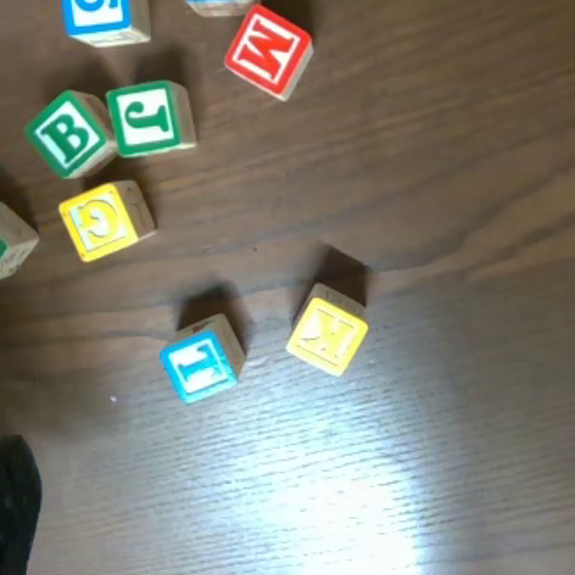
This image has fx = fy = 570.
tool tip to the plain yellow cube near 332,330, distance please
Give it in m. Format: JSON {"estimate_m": 0.177}
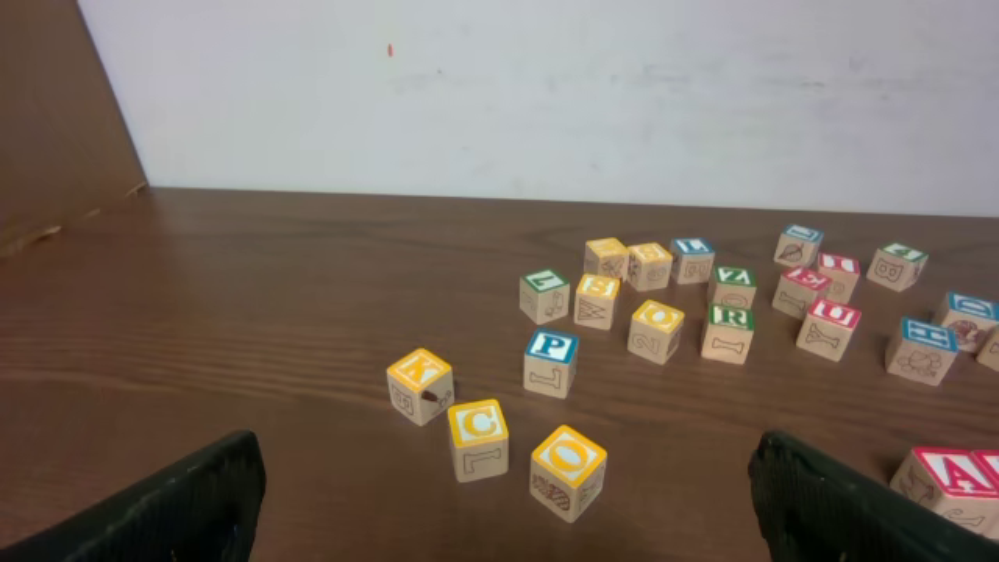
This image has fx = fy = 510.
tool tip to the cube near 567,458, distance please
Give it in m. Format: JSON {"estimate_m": 0.176}
